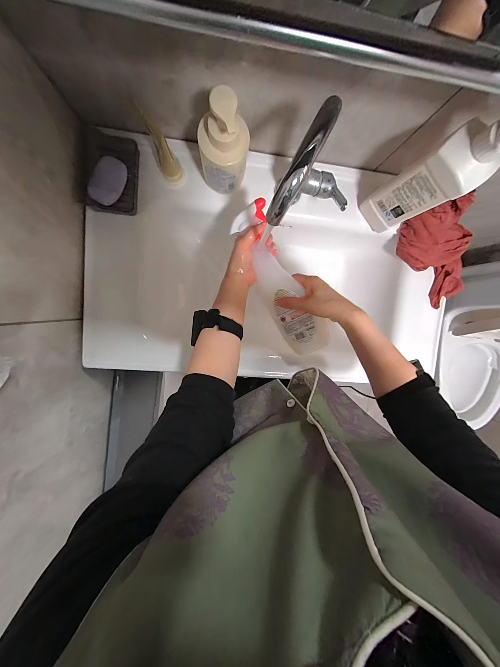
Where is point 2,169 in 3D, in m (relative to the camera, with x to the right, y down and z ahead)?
(-0.316, -0.209, 0.310)

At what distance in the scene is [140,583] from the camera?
4.94 inches

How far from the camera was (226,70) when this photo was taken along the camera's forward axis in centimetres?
33.5

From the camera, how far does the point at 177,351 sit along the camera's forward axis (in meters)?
0.525

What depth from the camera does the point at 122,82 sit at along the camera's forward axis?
1.216ft

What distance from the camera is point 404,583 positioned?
10.2 centimetres

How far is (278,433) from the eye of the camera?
0.259m

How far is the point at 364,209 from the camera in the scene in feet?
1.705

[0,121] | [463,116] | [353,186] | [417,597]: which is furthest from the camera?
[353,186]

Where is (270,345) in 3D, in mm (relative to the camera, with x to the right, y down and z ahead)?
(51, 32, 618)

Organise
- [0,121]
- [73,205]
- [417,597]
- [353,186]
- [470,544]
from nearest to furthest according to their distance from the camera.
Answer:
[417,597], [470,544], [0,121], [73,205], [353,186]

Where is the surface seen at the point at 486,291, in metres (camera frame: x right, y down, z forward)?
(0.873, -0.155, 0.894)

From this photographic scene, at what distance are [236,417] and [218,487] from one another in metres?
0.193

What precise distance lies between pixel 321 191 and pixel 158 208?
322 mm

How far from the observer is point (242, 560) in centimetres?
15.2

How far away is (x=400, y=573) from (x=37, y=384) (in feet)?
1.685

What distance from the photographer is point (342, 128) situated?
41.8 cm

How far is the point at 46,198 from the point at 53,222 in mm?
36

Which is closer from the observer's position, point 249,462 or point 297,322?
point 249,462

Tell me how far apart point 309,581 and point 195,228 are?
607 mm

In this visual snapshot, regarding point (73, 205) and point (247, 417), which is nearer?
point (247, 417)

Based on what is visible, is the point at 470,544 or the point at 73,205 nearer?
the point at 470,544

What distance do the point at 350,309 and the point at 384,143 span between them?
316mm
